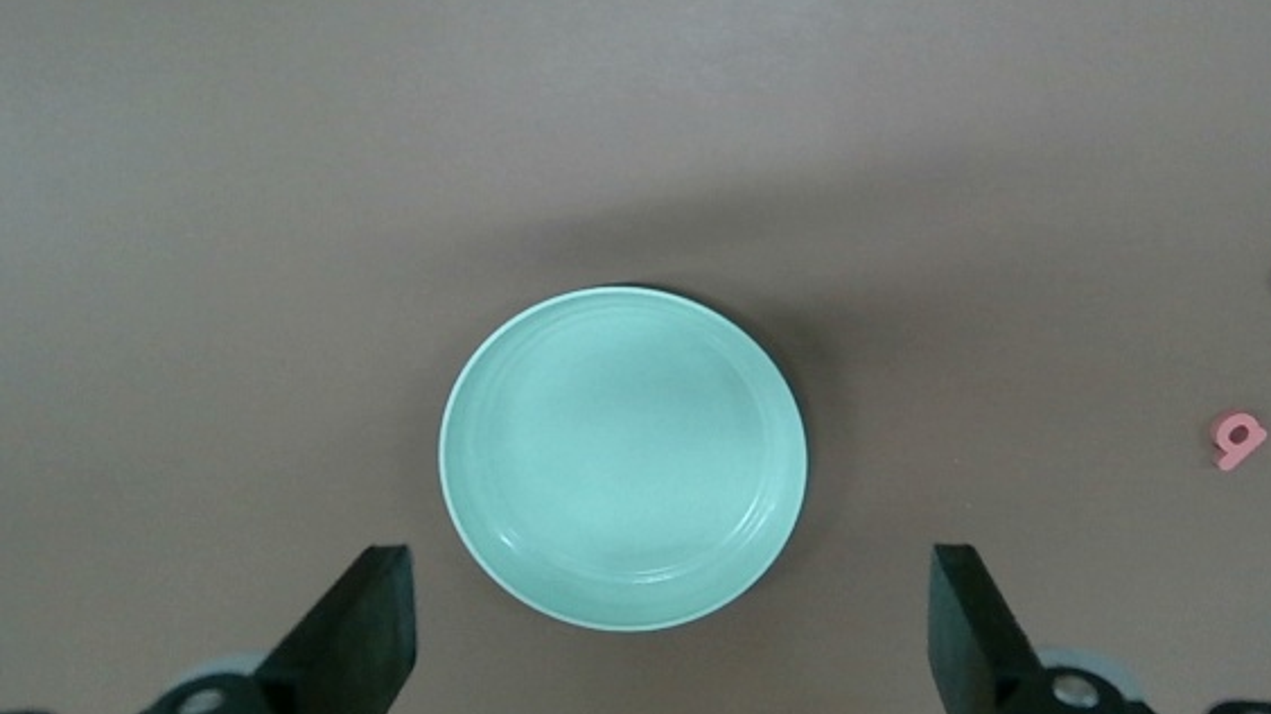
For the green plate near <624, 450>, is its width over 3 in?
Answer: Yes
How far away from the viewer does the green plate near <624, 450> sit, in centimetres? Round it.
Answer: That's 49 cm.
